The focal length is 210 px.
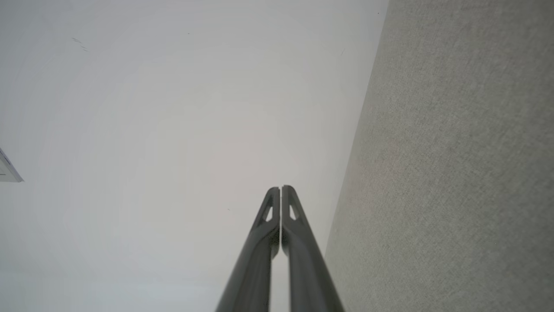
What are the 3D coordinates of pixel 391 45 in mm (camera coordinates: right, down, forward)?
(150, -142, 273)

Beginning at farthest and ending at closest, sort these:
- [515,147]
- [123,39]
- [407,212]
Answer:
1. [123,39]
2. [407,212]
3. [515,147]

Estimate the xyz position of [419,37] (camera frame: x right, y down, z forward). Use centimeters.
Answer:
(14.6, -11.9, 21.1)

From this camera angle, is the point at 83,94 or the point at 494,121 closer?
the point at 494,121

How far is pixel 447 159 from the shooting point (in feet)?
0.563

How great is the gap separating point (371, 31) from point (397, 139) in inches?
14.08

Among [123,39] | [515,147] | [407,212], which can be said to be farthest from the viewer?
[123,39]

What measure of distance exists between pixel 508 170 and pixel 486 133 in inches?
1.10

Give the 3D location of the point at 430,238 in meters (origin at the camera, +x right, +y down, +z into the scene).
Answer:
(0.140, 0.076, 0.188)

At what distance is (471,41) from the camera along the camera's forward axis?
149 millimetres

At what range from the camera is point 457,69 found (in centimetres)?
16.2

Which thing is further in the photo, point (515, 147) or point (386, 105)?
point (386, 105)

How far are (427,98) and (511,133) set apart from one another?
0.277 feet

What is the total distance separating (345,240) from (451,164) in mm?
304

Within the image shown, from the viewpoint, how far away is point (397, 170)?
24.4 centimetres

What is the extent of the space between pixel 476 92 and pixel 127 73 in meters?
0.609

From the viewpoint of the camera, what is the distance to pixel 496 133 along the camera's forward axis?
133 mm

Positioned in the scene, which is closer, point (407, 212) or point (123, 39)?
point (407, 212)

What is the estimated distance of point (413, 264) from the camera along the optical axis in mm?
209

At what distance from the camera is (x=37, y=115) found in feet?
1.640

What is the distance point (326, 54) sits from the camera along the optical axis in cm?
49.1

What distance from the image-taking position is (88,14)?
0.428 metres

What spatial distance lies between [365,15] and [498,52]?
0.422 m
